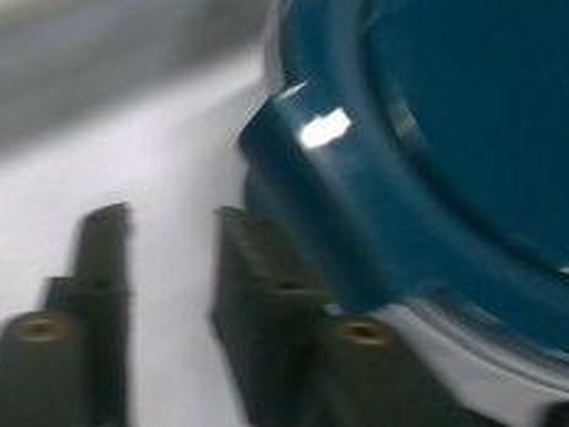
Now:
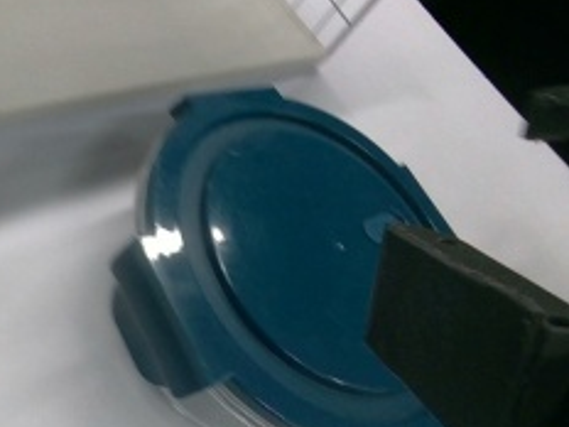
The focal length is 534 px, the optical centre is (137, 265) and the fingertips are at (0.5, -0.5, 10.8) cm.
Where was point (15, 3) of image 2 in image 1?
out of view
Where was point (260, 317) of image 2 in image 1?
[468, 189]
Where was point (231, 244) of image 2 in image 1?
[413, 91]
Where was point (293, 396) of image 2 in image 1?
[531, 305]
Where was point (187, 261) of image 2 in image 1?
[349, 123]
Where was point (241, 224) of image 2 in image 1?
[424, 62]
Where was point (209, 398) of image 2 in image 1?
[394, 315]
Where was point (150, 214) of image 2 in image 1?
[289, 66]
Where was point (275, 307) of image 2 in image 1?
[490, 177]
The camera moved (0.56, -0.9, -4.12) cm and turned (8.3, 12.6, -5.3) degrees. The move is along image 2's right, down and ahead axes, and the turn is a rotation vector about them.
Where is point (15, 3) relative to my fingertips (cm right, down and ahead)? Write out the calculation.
Match in image 1: out of view, so can't triangulate
Depth by eye: about 26.9 cm
Right of the camera = (x - centre x) * depth / focal length = (15 - 137) * 26.9 / 534 = -6.1 cm
Down from the camera = (y - centre y) * depth / focal length = (3 - 265) * 26.9 / 534 = -13.2 cm
Offset = (right, down, depth) - fingertips = (-6.1, -13.2, 26.9) - (0.5, -0.5, 10.8) = (-6.6, -12.7, 16.1) cm
Between the fingers? no
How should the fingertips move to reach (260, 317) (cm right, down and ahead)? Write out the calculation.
Match in image 1: (468, 189)
Lens distortion: small
Corrected for the turn = (468, 189) rotated by (-8.3, -12.6, 5.3) degrees = (323, 293)
Disparity in x = 323 - 260 = 63 px
Pixels from centre = 323 - 137 = 186 px
Depth = (focal length * move right - pixels from centre * move ahead) / disparity = (534 * 0.56 - 186 * (-4.12)) / 63 = (299.04 - (-766.32)) / 63 = 1065.36 / 63 = 16.9 cm
Right of the camera = (x - centre x) * depth / focal length = (260 - 137) * 16.9 / 534 = 3.9 cm
Down from the camera = (y - centre y) * depth / focal length = (317 - 265) * 16.9 / 534 = 1.6 cm
Offset = (right, down, depth) - fingertips = (3.9, 1.6, 16.9) - (0.5, -0.5, 10.8) = (3.4, 2.1, 6.1) cm
Between the fingers? no
